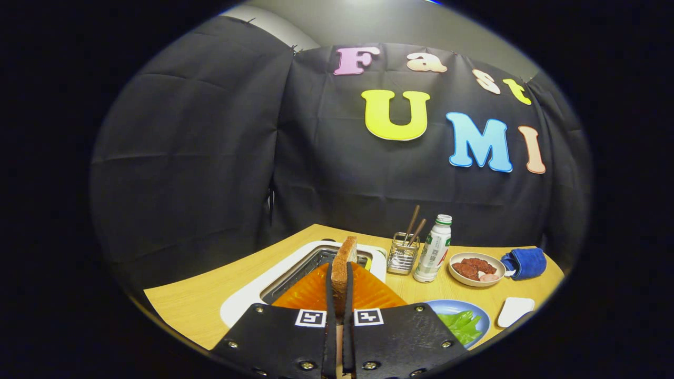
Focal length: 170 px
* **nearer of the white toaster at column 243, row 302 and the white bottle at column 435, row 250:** The white toaster
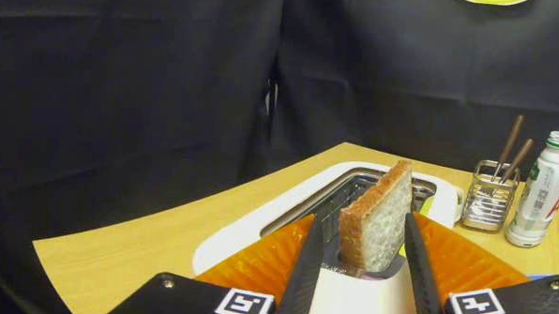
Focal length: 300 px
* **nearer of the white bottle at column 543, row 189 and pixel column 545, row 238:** The white bottle at column 543, row 189
